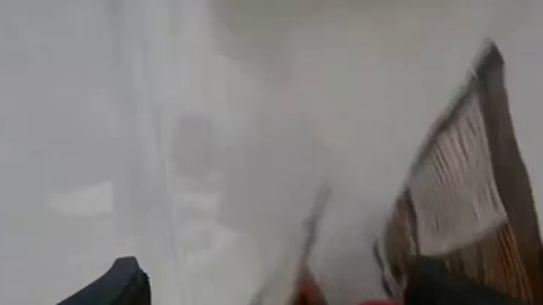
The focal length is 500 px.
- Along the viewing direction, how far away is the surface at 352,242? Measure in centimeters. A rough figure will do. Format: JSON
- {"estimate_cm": 25}
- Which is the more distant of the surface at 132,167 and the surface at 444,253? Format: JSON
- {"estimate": "surface at 132,167"}
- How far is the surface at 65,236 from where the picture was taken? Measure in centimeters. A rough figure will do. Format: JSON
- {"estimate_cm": 26}
